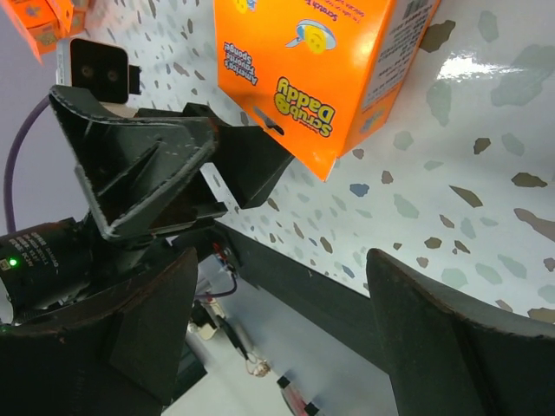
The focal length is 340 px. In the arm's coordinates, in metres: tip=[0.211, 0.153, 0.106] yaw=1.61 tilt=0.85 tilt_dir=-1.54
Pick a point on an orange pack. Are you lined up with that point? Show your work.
Orange pack: at (315, 68)
Spot straight below the gripper: (413, 156)
Error right in the picture ≈ -0.037 m
Error up in the picture ≈ 0.051 m
Picture right, in the arm's axes = (cos(yaw), sin(yaw)) = (cos(1.61), sin(1.61)) = (-0.039, 0.999)
Picture up, in the arm's axes = (-sin(yaw), cos(yaw)) = (-0.999, -0.039)
Move = error right · picture right + error up · picture up = -0.037 · (-0.039, 0.999) + 0.051 · (-0.999, -0.039) = (-0.050, -0.039) m
Goal = tip + move = (0.211, 0.153) + (-0.050, -0.039) = (0.161, 0.114) m
Length of the move = √((-0.050)² + (-0.039)²) = 0.063 m
Lined up (within 0.02 m)? 0.063 ≥ 0.02, so no
